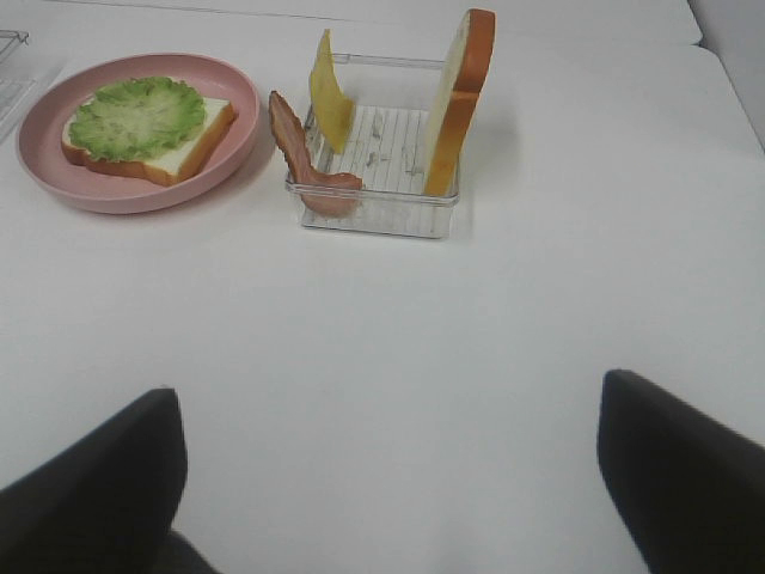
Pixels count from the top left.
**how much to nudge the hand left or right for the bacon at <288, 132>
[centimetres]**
left by 6.3

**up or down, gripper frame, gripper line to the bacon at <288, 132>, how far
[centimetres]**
up by 0.5

